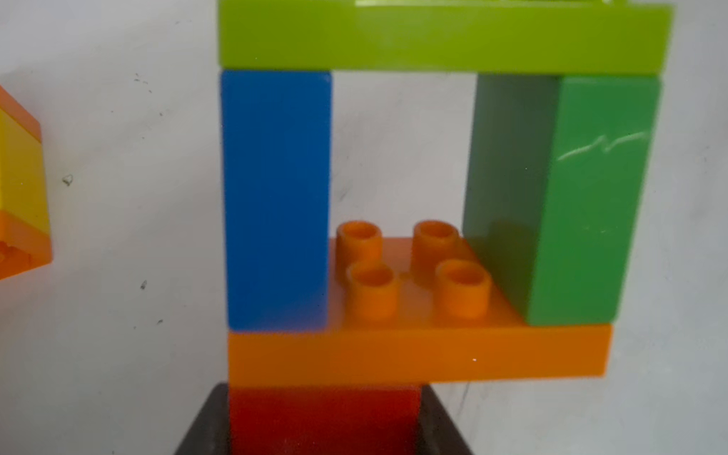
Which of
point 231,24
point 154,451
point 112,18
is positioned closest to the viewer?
point 231,24

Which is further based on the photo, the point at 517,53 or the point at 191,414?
the point at 191,414

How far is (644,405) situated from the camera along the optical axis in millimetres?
181

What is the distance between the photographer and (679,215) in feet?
0.659

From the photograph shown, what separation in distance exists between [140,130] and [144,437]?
0.106 metres

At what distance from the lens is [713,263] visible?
0.197 meters

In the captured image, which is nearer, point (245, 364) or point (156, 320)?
point (245, 364)

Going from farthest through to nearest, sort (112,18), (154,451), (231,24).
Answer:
(112,18), (154,451), (231,24)

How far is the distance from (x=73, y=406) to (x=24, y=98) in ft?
0.392

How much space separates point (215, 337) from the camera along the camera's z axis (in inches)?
6.81

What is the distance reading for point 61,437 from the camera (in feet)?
0.528

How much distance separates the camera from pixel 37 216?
168 mm

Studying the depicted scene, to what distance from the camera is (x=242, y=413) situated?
7.0 centimetres

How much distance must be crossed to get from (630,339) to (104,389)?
0.597 ft

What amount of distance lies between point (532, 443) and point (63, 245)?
17.6 centimetres

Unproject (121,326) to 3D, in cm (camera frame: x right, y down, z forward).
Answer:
(-8.6, 3.2, 17.1)

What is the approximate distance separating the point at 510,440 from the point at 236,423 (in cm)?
12.7

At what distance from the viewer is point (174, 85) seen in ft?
0.645

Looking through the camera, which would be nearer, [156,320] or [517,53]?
[517,53]

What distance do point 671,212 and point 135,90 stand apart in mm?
224

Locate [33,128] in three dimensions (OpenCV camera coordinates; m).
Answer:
(-0.133, -0.037, 0.179)

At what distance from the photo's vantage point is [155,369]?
0.169 m

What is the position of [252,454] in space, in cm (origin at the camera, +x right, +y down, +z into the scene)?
(-1.6, 2.9, 7.2)
